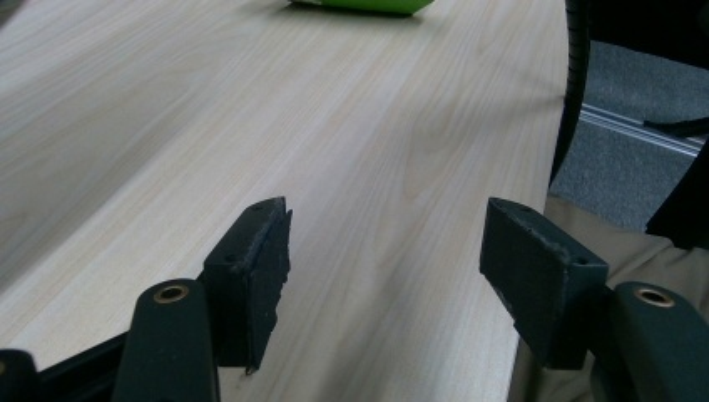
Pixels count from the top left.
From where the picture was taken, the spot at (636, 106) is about 118 cm away.
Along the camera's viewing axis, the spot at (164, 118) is 22 cm out.
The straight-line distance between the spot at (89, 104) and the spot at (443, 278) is 24 cm.
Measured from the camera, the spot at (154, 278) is 16 cm away.
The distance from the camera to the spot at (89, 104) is 23 cm.
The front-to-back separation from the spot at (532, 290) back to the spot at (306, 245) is 10 cm.
